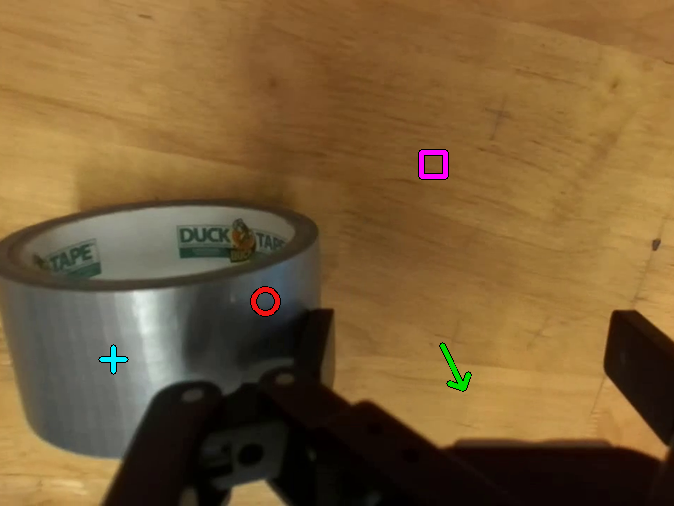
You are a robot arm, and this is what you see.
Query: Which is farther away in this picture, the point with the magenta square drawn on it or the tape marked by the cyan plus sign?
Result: The point with the magenta square drawn on it
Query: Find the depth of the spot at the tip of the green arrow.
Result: ~25.3 centimetres
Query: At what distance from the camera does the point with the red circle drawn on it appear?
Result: ~14.0 centimetres
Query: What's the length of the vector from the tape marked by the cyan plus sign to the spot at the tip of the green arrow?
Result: ~17.5 centimetres
